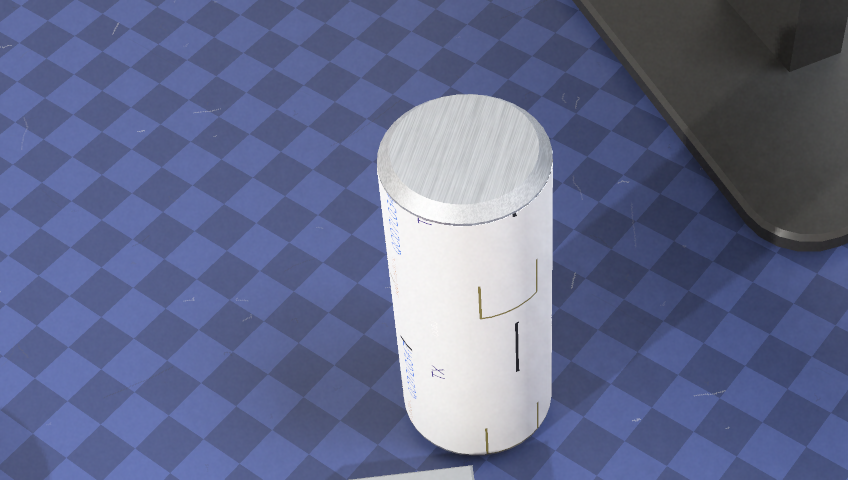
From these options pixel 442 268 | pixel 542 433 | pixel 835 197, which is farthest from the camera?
pixel 835 197

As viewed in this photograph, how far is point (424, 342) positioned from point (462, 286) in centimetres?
3.8

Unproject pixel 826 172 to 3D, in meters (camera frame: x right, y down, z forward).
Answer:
(0.157, -0.026, 0.638)

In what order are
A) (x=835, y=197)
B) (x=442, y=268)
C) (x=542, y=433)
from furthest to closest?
(x=835, y=197) → (x=542, y=433) → (x=442, y=268)

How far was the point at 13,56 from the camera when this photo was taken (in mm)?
722

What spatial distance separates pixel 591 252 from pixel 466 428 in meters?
0.11

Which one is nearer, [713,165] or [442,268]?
[442,268]

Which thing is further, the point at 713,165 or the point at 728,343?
the point at 713,165

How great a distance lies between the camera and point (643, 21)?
27.51 inches

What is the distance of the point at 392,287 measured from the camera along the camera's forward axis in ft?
1.74

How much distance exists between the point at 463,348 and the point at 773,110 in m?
0.21

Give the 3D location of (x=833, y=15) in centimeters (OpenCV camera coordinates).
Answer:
(16.6, -9.1, 66.0)

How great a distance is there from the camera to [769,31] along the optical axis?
0.68 metres

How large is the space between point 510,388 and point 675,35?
0.22 metres

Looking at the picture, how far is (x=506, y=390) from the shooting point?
544mm

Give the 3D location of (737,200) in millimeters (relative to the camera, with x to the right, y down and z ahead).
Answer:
(122, -15, 634)

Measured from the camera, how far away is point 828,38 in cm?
67.0

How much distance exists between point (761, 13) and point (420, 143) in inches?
9.61

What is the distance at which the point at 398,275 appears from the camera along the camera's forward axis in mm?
513

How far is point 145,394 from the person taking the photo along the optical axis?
60.1cm

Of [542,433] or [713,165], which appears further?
[713,165]

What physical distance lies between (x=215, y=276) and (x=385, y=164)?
16.7 cm

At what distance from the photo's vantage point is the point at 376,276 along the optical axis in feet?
2.07
